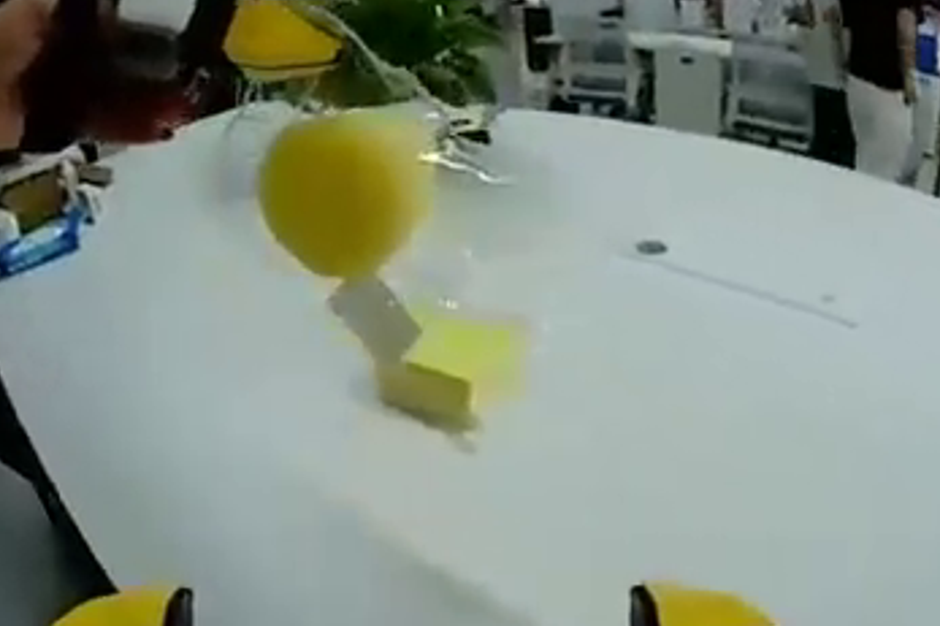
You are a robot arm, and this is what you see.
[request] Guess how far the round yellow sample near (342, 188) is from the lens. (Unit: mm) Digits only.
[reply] 238
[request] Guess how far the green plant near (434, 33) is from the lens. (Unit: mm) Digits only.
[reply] 759
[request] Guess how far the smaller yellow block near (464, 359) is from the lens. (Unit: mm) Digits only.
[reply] 412
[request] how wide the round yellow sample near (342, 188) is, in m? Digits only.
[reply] 0.077
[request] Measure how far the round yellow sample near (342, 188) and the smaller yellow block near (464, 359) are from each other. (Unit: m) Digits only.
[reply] 0.202
